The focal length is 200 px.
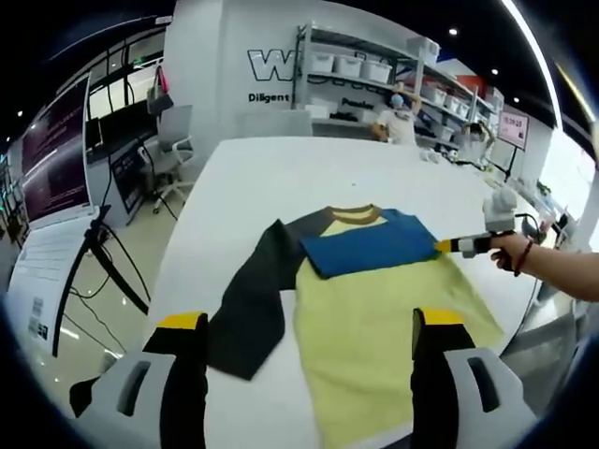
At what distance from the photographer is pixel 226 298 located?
0.854 ft

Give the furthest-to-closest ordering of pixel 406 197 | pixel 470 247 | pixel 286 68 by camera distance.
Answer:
pixel 286 68
pixel 406 197
pixel 470 247

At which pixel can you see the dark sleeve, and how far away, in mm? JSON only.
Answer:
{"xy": [253, 299], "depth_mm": 264}

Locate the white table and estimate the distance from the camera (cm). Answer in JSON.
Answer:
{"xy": [271, 169], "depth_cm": 62.9}

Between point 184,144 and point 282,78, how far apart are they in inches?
59.05

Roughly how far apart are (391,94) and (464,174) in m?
2.355

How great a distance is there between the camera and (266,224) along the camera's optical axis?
0.403 meters

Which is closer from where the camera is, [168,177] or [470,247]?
[470,247]

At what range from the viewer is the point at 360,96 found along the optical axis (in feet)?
7.910

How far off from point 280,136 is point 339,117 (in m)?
1.354

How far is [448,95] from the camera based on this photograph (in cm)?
204.1

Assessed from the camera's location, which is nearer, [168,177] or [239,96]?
[168,177]

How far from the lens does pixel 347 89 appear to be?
2.313 meters

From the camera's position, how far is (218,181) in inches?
21.42

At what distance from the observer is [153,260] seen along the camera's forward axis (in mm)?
1192

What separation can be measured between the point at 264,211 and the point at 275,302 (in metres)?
0.229

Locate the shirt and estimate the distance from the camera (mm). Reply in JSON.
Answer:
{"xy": [374, 327], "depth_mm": 240}

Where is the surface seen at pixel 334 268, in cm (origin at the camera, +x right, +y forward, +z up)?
(5.0, 31.6, -7.2)

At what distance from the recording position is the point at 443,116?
284.7 cm

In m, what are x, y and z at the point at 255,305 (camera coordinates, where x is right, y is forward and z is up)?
(-0.068, 0.258, -0.114)
